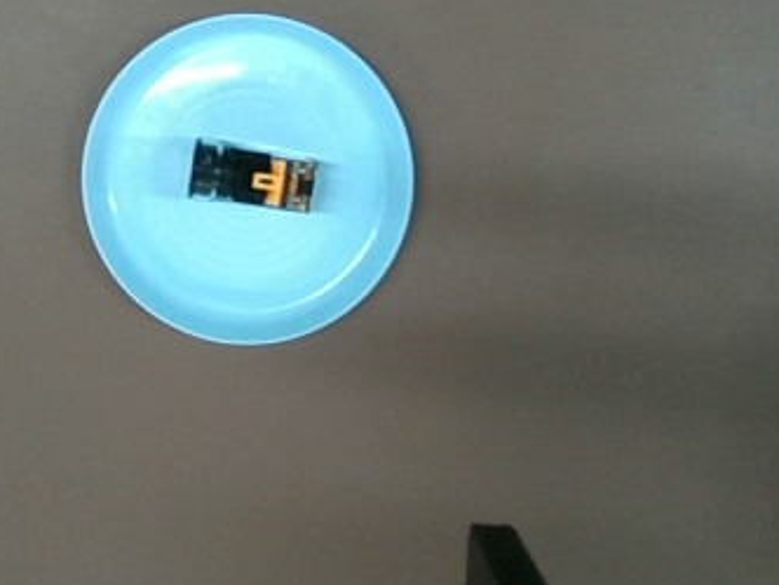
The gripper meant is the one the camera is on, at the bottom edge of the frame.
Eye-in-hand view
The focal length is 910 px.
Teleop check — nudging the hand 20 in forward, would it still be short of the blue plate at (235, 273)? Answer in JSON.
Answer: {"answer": false}
